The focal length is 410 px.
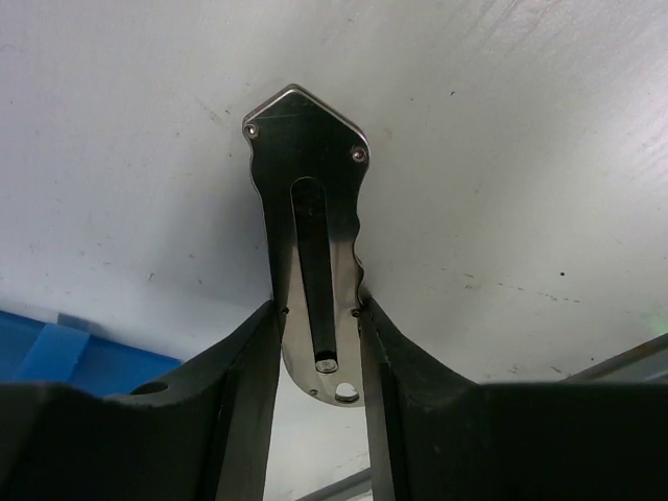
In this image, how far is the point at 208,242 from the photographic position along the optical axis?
0.420 ft

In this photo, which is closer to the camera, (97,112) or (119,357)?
(97,112)

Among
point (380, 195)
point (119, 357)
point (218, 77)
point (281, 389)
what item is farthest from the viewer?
point (119, 357)

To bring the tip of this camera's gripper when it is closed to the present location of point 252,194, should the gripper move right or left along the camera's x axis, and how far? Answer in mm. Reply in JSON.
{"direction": "left", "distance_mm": 18}

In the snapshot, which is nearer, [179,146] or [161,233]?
[179,146]

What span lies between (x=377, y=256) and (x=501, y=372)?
0.311ft

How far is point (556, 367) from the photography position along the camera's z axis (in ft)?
0.585

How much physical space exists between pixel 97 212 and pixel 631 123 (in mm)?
143

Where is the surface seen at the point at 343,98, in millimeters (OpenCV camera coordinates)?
(2, -35, 94)

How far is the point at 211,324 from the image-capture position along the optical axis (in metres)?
0.160

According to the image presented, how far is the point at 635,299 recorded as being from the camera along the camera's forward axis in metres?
0.143

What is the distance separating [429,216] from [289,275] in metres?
0.046

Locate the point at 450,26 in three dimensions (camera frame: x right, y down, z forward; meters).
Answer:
(0.023, -0.046, 0.082)

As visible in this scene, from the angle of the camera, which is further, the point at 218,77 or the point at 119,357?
the point at 119,357

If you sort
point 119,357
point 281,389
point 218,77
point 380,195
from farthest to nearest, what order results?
point 119,357
point 380,195
point 218,77
point 281,389

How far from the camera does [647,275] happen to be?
134mm

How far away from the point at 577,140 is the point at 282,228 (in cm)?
7.9

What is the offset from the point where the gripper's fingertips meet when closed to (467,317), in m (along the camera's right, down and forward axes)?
(0.054, 0.005, 0.004)

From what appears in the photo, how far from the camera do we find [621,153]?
0.101 metres

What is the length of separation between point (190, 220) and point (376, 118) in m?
0.062

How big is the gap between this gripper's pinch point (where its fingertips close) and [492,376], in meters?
0.090

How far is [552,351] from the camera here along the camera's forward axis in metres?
0.168

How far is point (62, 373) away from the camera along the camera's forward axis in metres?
0.147

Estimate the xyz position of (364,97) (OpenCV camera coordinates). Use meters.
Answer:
(0.007, -0.035, 0.093)

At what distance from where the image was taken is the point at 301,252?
12.2 cm

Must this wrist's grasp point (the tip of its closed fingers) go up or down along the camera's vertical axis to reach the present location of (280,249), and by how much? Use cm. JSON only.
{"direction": "up", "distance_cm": 2.0}

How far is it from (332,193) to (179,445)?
0.281 feet
